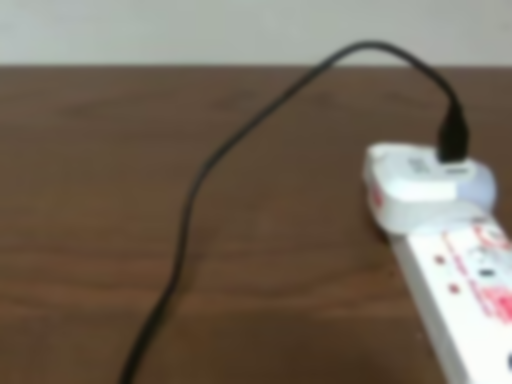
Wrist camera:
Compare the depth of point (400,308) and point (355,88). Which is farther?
point (355,88)
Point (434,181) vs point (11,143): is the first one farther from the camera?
no
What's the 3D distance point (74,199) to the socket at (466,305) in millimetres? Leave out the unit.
264
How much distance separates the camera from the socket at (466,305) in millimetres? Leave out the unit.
302
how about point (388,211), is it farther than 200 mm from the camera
yes
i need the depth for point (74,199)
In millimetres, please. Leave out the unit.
407
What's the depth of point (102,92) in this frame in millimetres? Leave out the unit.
548
